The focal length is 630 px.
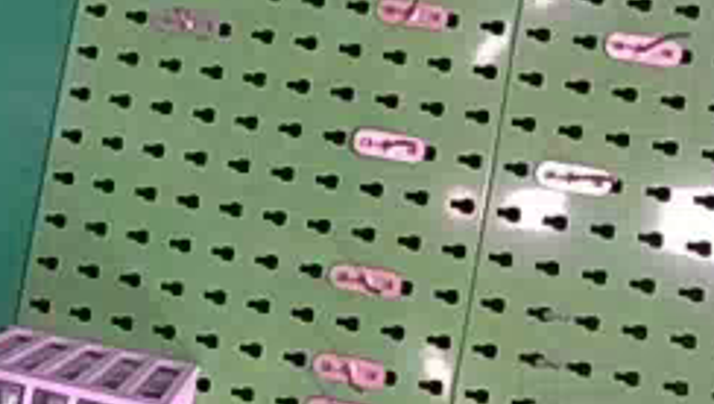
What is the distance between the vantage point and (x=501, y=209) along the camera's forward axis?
2.451ft

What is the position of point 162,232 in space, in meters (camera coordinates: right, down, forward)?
(-0.221, 0.035, 0.692)

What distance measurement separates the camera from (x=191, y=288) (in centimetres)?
69.5

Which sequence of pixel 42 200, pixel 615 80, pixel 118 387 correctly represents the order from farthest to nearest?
pixel 615 80, pixel 42 200, pixel 118 387

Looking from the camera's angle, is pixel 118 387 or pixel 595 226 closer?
pixel 118 387

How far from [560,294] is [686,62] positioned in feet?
0.962

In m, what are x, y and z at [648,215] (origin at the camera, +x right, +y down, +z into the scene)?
(0.303, 0.012, 0.730)

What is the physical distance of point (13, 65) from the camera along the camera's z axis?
0.568 meters

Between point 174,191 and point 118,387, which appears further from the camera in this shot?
point 174,191

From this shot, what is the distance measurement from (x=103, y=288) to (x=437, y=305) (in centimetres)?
37.2

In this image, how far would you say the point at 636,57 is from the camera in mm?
727

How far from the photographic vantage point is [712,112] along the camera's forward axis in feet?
2.405

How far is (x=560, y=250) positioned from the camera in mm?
724

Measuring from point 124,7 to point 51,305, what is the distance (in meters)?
0.355

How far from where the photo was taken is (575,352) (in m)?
0.727

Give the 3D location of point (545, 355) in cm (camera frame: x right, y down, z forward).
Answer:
(19.6, 16.2, 72.5)

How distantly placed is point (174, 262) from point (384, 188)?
0.817 feet

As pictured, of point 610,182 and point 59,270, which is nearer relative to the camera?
point 59,270

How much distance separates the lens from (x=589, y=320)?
751mm

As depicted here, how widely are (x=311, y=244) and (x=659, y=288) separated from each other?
14.57 inches

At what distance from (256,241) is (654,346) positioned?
436 mm

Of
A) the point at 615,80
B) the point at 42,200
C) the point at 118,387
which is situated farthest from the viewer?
the point at 615,80

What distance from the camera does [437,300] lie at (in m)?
0.715
